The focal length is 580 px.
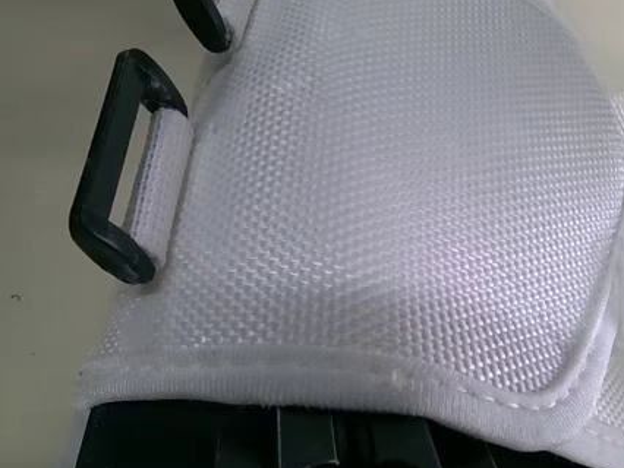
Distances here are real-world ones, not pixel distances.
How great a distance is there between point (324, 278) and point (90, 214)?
0.098ft

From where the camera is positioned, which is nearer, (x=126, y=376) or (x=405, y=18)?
(x=126, y=376)

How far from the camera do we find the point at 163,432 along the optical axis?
0.070 m

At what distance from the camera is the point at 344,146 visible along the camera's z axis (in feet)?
0.279

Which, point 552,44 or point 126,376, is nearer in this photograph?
point 126,376

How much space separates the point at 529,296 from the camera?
0.082 metres

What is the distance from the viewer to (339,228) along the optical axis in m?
0.078

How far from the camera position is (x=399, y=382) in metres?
0.067

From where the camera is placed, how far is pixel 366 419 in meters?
0.066

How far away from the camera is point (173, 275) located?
0.076 meters

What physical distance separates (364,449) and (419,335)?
0.052 ft

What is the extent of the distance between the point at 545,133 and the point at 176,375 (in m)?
0.072

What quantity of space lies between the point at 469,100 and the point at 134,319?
6.4 cm

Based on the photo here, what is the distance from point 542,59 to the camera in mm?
106

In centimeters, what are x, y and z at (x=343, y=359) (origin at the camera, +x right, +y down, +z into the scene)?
(0.4, 1.5, 6.8)

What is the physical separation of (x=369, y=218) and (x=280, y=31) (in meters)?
0.039

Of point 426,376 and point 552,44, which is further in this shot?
point 552,44

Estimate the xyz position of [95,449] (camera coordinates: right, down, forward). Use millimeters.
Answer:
(-28, 28, 70)

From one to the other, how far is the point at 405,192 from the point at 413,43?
3.2 centimetres

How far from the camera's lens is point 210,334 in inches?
2.81

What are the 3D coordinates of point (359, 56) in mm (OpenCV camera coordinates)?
(8, -29, 97)
